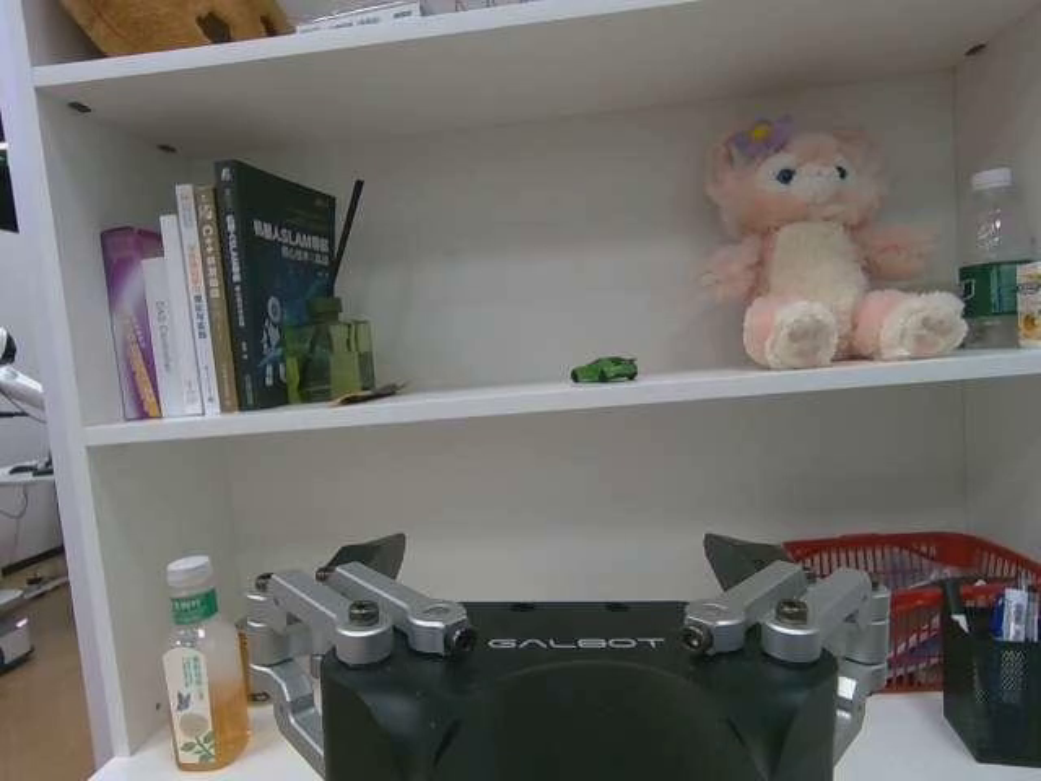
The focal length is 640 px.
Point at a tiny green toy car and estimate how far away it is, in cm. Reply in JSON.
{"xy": [605, 368], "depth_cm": 63.4}
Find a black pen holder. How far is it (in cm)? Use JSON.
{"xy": [996, 684], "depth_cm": 54.0}
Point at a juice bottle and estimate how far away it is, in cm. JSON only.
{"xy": [202, 687], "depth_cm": 61.7}
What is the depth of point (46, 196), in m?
0.613
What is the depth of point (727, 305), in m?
0.797
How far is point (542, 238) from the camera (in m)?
0.810
